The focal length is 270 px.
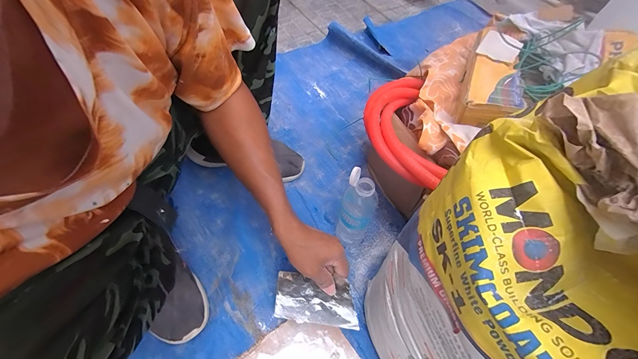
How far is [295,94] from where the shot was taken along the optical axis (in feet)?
2.876

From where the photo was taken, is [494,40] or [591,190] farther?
[494,40]

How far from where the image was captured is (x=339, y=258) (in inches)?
16.09

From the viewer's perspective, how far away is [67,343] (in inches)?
7.15

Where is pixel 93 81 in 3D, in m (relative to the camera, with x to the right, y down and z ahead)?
(-0.159, -0.070, 0.192)

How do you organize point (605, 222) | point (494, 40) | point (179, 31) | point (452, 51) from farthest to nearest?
point (452, 51)
point (494, 40)
point (179, 31)
point (605, 222)

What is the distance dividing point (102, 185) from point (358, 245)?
484 millimetres

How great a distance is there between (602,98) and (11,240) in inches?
15.90

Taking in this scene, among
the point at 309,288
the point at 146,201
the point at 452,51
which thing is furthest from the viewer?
the point at 452,51

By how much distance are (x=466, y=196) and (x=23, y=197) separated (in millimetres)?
311

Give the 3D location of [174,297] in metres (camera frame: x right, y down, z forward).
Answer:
(-0.260, 0.213, 0.488)

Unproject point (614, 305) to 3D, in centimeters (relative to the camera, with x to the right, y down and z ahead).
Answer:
(20.6, 8.8, 18.9)

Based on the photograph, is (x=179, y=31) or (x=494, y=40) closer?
(x=179, y=31)

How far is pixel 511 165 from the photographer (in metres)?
0.214

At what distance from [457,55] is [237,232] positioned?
0.628m

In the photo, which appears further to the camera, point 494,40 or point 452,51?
point 452,51

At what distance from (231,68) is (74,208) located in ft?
0.757

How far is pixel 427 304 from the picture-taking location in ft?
0.920

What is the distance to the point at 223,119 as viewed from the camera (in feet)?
1.231

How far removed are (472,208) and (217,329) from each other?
18.90 inches

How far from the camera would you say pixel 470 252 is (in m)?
0.210

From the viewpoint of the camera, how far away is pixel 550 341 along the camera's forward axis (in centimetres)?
17.1

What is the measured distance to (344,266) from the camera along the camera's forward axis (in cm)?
41.8
